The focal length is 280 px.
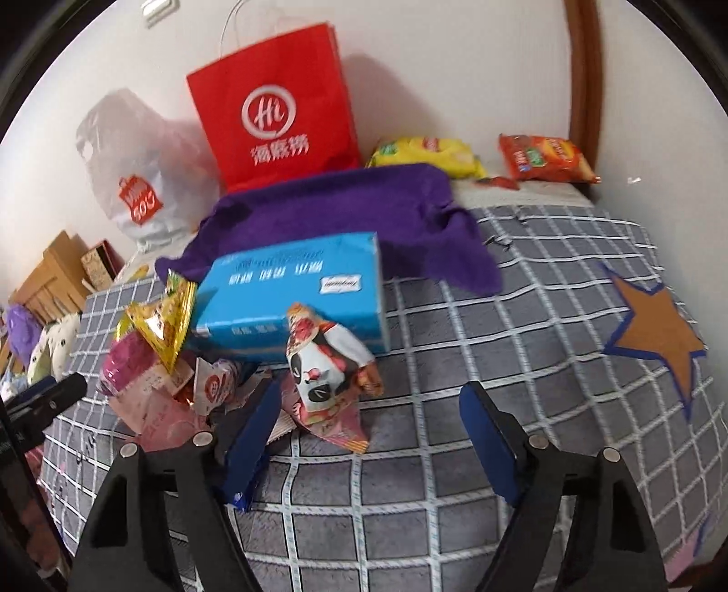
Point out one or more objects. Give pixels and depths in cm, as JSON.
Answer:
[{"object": "orange bag", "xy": [542, 157], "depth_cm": 36.6}, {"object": "panda packet", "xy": [326, 369], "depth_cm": 13.6}, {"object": "purple towel", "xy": [346, 219], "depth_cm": 34.1}, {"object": "yellow bag", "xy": [428, 155], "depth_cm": 38.3}]

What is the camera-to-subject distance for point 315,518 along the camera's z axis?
0.429 ft

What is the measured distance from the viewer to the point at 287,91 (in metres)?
0.289

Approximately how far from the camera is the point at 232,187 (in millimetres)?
405

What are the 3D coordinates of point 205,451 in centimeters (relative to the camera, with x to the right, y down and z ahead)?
(-4.7, 4.1, 6.3)

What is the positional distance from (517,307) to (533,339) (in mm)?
35

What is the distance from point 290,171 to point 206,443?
0.417 meters

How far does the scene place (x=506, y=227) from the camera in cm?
28.7

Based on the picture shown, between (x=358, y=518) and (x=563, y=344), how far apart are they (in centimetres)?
19.2

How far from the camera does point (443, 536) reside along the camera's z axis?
0.118 meters

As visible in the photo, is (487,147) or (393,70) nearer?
(393,70)

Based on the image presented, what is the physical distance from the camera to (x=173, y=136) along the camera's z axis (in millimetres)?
320

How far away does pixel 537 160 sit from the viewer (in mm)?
367

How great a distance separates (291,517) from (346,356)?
0.355 feet

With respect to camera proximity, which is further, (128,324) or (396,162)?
(396,162)

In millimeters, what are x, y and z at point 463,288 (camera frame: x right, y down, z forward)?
(84, -19, 241)

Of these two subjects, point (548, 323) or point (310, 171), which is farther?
point (310, 171)

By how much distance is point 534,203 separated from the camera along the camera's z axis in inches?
12.92
